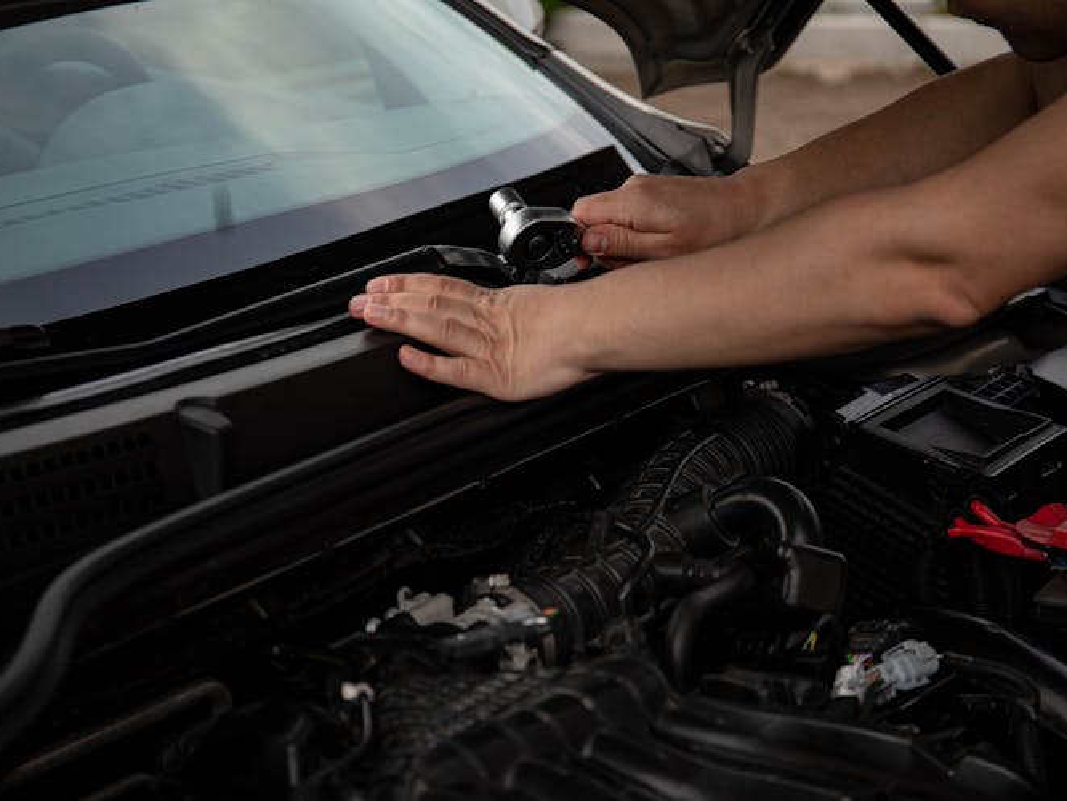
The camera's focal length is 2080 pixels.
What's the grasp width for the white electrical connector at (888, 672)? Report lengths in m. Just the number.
0.03
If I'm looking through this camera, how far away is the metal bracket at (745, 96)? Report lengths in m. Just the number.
1.66
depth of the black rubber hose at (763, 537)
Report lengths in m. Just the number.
1.30
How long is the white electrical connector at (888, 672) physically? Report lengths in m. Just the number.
0.07
